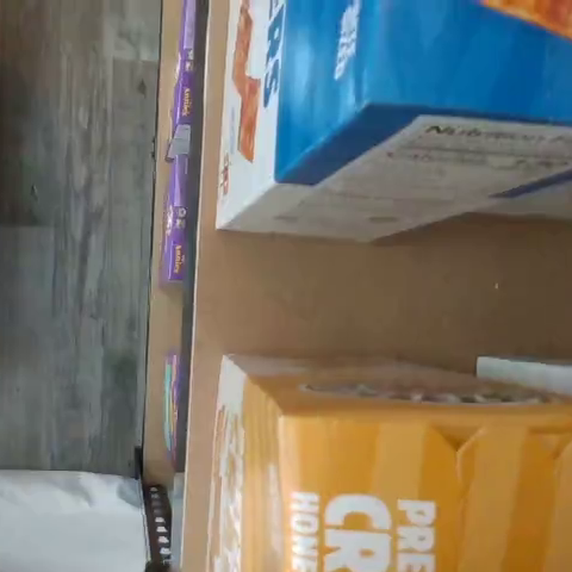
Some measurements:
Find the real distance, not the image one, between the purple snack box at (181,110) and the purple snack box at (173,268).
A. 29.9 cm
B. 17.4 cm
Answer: B.
